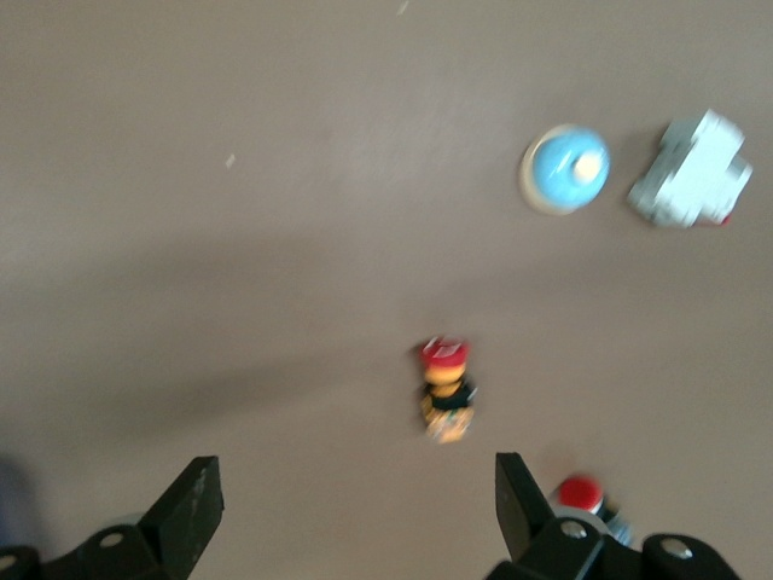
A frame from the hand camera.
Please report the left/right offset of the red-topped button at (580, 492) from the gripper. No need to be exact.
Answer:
Right by 19 centimeters.
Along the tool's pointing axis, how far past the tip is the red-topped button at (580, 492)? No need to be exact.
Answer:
Around 24 centimeters.
